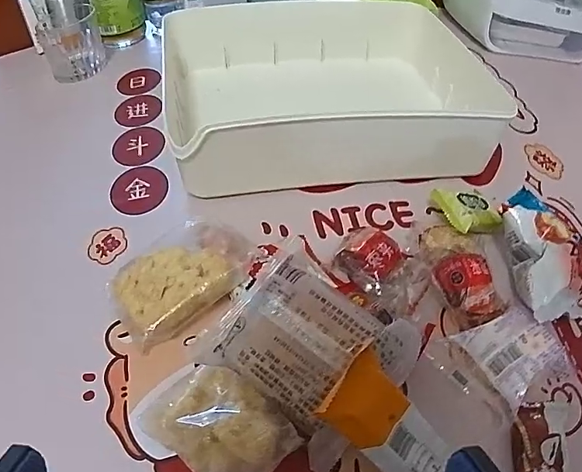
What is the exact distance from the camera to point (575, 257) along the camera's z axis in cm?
31.8

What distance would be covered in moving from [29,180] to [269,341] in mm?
325

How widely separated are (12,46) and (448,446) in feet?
2.591

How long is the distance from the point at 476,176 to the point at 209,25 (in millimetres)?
335

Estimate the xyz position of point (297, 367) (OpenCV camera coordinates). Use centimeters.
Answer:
(0.4, 7.5, 26.6)

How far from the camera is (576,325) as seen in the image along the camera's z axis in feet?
1.152

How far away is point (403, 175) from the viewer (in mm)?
435

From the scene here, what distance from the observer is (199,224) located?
39.8 cm

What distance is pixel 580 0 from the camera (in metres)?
0.571

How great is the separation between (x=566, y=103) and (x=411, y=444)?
56.1 cm

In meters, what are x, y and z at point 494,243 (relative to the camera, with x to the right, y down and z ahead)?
(0.181, 0.001, 0.398)

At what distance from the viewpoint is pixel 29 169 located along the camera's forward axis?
0.449 meters

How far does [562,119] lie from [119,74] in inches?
22.66

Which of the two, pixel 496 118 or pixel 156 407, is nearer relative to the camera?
pixel 156 407

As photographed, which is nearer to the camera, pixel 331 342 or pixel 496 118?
pixel 331 342

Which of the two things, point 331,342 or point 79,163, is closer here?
point 331,342

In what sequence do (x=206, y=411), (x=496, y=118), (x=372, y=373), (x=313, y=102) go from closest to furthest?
(x=372, y=373), (x=206, y=411), (x=496, y=118), (x=313, y=102)

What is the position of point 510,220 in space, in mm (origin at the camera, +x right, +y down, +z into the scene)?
(171, -17, 346)

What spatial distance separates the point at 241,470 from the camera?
242 mm

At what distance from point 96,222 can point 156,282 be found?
120 millimetres

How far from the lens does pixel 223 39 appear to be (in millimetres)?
532

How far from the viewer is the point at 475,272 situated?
13.13 inches

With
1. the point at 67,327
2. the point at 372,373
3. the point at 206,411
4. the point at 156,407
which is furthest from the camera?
the point at 67,327
